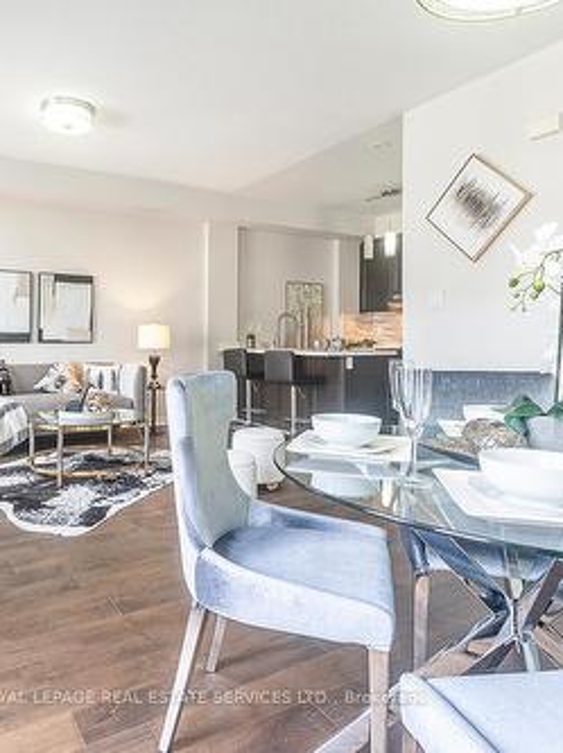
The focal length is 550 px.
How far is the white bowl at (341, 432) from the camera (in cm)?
159.3
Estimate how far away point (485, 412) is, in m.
1.80
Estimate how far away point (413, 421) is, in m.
1.38
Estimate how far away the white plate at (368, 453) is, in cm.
156.5
